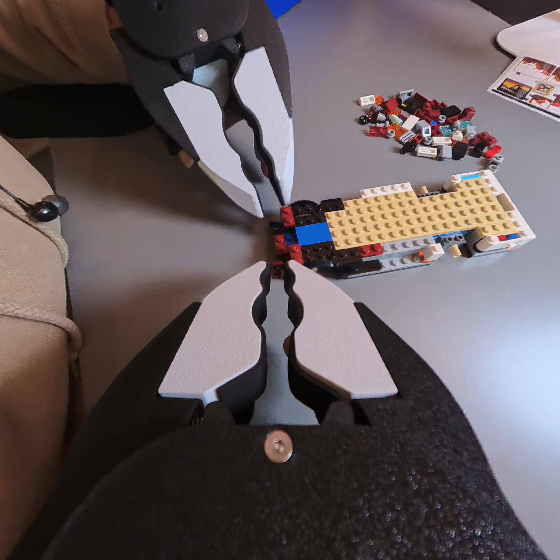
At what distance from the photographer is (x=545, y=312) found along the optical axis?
0.17m

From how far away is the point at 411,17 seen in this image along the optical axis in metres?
0.31

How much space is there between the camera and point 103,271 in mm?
185

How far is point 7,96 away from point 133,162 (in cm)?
15.6

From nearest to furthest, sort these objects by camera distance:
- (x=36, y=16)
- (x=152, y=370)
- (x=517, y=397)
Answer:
(x=152, y=370) < (x=517, y=397) < (x=36, y=16)

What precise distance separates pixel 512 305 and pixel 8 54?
453mm

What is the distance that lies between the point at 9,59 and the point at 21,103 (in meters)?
0.04

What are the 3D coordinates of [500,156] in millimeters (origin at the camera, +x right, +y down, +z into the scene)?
(193, -109, 210)

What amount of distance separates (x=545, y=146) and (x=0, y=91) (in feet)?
1.77

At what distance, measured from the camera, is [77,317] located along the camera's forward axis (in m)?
0.17

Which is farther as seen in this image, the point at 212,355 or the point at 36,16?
the point at 36,16

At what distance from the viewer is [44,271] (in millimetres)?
153

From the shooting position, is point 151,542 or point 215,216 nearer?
point 151,542

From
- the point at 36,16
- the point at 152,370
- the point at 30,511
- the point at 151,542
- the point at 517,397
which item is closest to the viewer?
the point at 151,542

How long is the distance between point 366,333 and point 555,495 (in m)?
0.16

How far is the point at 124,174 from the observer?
0.22 m

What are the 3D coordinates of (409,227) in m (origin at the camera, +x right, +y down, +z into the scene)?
(0.093, -0.038, 0.172)

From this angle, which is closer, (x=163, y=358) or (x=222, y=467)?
(x=222, y=467)

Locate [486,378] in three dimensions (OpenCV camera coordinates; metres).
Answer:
(0.130, 0.062, 0.151)

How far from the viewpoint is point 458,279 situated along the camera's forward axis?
0.18m

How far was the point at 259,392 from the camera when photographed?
0.247 ft

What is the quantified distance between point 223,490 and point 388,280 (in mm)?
166

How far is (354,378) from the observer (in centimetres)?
6.7
